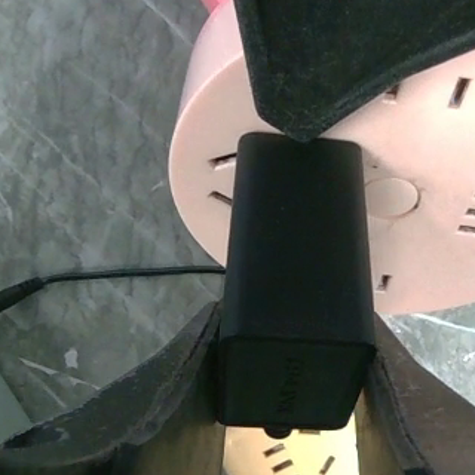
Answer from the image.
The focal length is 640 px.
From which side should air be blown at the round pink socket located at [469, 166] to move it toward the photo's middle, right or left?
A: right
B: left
A

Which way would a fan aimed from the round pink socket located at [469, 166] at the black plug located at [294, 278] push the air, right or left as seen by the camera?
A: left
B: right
A

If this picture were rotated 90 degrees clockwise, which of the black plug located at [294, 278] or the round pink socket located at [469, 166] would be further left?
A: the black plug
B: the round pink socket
A

